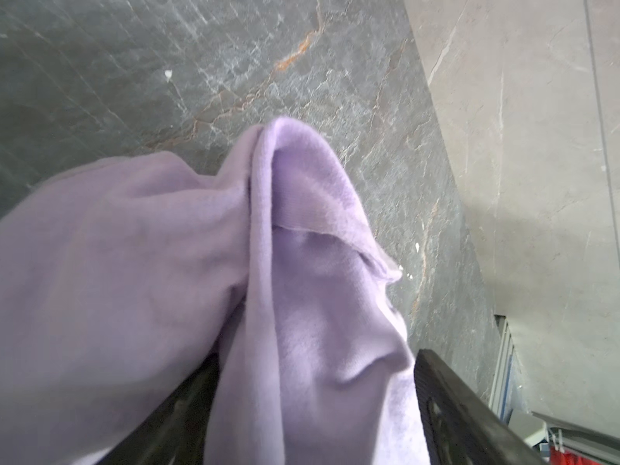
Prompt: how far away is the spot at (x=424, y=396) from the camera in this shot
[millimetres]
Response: About 89 mm

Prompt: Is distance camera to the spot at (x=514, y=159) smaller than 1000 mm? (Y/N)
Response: Y

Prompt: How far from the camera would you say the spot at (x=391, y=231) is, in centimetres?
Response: About 27.4 cm

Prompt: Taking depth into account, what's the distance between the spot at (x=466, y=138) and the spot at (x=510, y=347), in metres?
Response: About 0.441 m

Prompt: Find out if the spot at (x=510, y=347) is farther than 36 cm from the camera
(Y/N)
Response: Y

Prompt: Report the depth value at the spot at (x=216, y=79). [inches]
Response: About 6.2 in

